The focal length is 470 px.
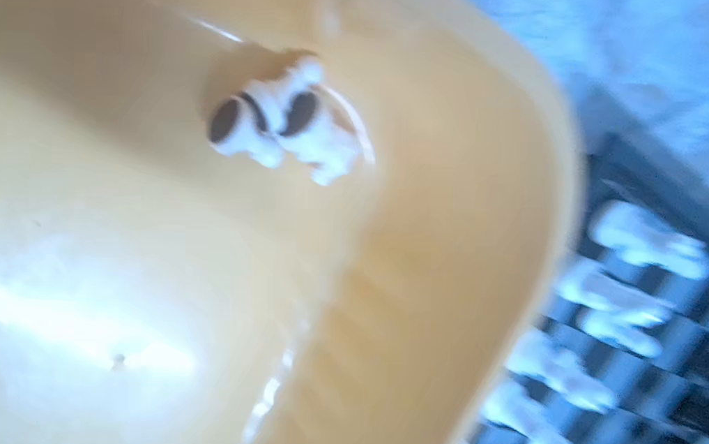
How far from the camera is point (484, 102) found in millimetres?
124

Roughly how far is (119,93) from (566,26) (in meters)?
0.166

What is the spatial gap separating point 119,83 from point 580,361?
237mm

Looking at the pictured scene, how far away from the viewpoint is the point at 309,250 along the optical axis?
6.81 inches

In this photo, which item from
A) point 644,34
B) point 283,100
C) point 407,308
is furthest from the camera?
point 644,34

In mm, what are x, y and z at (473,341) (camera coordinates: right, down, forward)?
(30, 31, 143)

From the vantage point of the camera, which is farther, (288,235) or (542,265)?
(288,235)

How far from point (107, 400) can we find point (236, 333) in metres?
0.051

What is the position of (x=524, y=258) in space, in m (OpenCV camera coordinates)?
(0.040, 0.009, 0.135)

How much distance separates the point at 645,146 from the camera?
255mm

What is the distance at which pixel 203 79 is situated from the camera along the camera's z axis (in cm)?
12.6

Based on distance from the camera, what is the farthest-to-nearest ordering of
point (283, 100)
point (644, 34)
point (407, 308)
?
point (644, 34) > point (407, 308) > point (283, 100)

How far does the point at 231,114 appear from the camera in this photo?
4.94 inches

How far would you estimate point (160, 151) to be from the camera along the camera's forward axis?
0.128 metres

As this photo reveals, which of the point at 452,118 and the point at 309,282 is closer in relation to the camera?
the point at 452,118

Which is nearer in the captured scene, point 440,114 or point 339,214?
point 440,114

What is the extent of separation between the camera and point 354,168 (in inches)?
6.64

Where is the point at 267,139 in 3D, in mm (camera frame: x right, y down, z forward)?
(-27, -23, 137)

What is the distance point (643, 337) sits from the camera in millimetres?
258

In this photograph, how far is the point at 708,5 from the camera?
237mm

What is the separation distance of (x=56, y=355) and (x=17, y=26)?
9.5 centimetres

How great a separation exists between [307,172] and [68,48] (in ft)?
0.271

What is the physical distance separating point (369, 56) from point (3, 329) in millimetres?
135
